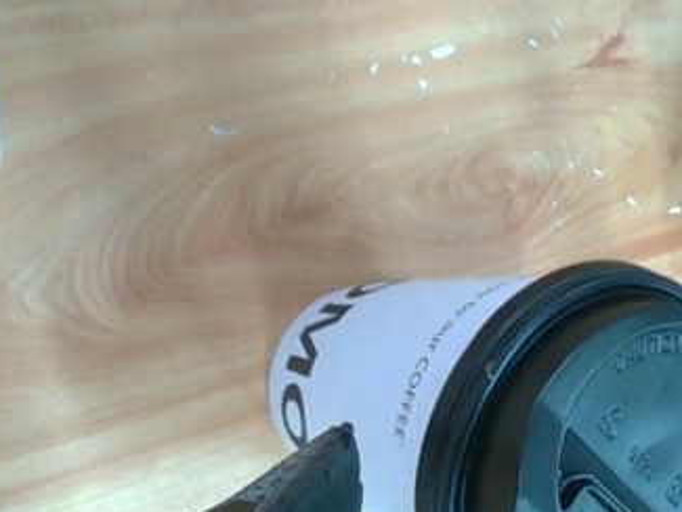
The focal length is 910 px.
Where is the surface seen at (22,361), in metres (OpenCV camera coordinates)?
(-0.077, 0.027, 0.247)

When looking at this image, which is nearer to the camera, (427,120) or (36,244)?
(36,244)

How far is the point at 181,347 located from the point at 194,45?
8.2cm

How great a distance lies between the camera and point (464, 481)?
174 mm

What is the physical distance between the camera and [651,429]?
0.189m

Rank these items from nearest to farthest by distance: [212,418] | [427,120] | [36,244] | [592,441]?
[592,441] < [36,244] < [212,418] < [427,120]

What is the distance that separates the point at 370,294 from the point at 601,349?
0.091 metres

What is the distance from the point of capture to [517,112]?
1.041ft

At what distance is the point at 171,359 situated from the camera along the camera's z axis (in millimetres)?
264

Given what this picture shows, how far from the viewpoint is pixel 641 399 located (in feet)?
0.608

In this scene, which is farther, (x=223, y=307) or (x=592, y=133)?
(x=592, y=133)

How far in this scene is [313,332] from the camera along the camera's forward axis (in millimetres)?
260

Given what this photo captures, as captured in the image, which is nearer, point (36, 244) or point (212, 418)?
point (36, 244)

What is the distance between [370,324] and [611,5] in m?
0.178

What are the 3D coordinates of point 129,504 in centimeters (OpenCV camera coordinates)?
(-5.6, 6.8, 26.1)

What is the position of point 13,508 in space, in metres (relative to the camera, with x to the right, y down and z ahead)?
(-0.081, 0.065, 0.248)

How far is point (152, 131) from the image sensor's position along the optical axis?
260mm

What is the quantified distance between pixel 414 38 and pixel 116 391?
5.45 inches

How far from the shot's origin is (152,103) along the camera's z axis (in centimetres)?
26.0

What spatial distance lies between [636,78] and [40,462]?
24.4cm

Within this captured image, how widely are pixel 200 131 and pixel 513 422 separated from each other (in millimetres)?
135

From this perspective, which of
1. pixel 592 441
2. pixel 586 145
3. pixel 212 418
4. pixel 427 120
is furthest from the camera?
pixel 586 145

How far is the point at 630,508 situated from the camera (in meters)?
0.188
